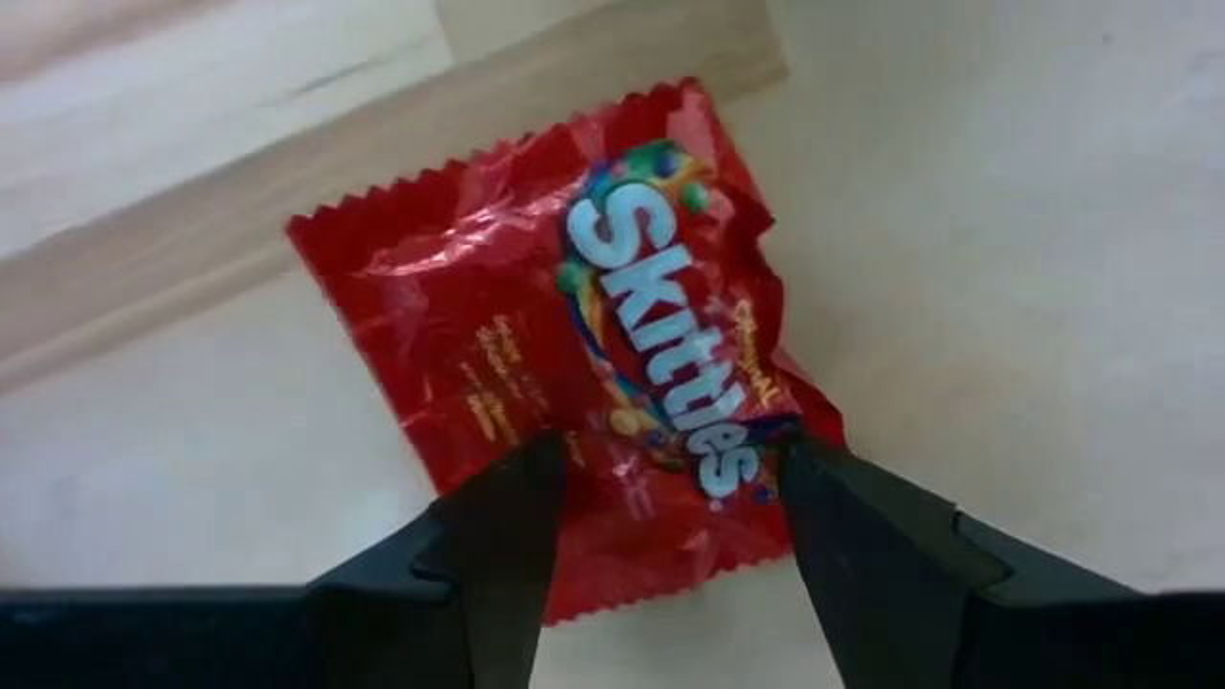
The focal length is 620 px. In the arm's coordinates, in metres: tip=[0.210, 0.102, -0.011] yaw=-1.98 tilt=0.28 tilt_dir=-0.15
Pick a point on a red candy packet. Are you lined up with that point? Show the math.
Red candy packet: pixel (556, 288)
Where the gripper would land: (675, 458)
Gap right in the picture ≈ -0.019 m
Gap up in the picture ≈ 0.030 m
Picture right, in the arm's axes = (cos(yaw), sin(yaw)) = (cos(-1.98), sin(-1.98)) = (-0.398, -0.917)
Picture up, in the arm's axes = (-sin(yaw), cos(yaw)) = (0.917, -0.398)
Move = gap right · picture right + gap up · picture up = -0.019 · (-0.398, -0.917) + 0.030 · (0.917, -0.398) = (0.035, 0.005) m
Target = tip + move = (0.210, 0.102) + (0.035, 0.005) = (0.245, 0.107) m
Distance to move = √(0.035² + 0.005²) = 0.035 m
Lined up (within 0.02 m)? 0.035 ≥ 0.02, so no
